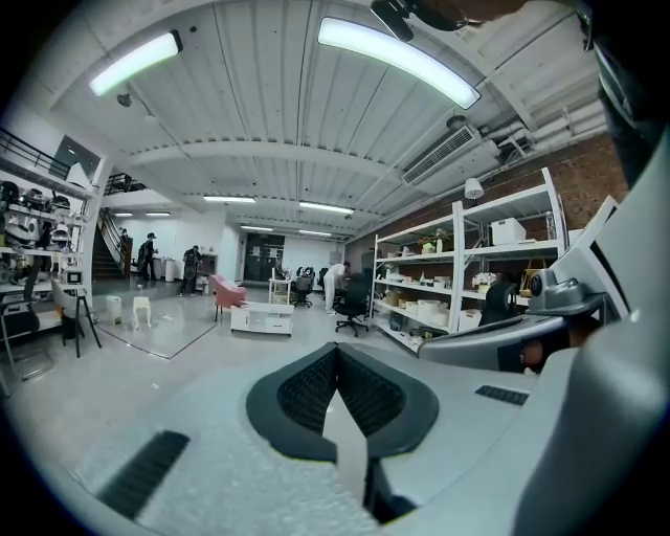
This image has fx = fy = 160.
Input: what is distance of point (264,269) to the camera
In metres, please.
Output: 5.76
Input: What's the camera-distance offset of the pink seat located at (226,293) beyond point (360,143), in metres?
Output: 0.66
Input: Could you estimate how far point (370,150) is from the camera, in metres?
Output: 2.01
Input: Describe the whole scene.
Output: A wide-angle view shows a large, bright indoor workspace with a white ribbed ceiling and long lights. White shelves holding assorted items stand along a brick wall on the right, and more shelves are on the left. A few people are in the background among chairs and low furniture, and gray and black equipment fills the foreground.
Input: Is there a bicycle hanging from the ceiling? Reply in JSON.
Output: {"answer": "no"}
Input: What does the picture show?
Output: It shows a fisheye view of a spacious indoor workspace with shelves, chairs and a few people, seen past gray and black equipment up close.
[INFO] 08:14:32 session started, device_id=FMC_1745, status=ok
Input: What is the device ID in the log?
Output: The device ID in the log is FMC_1745.
